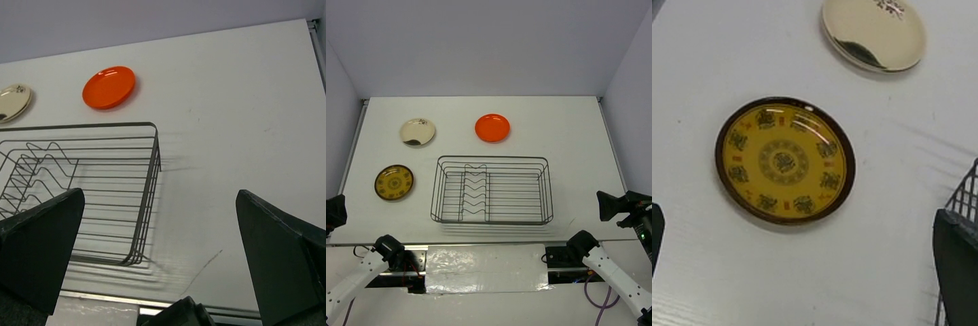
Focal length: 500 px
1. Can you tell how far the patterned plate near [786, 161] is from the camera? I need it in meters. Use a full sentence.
Along the camera's viewing axis, the patterned plate near [786, 161] is 0.549 metres out.
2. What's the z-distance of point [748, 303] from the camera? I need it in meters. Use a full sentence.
Point [748, 303] appears at a camera distance of 0.473 metres.
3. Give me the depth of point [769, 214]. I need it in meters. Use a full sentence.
The camera's distance to point [769, 214] comes out to 0.508 metres.
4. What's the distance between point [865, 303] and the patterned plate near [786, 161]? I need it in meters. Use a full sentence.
The distance of point [865, 303] from the patterned plate near [786, 161] is about 0.172 metres.
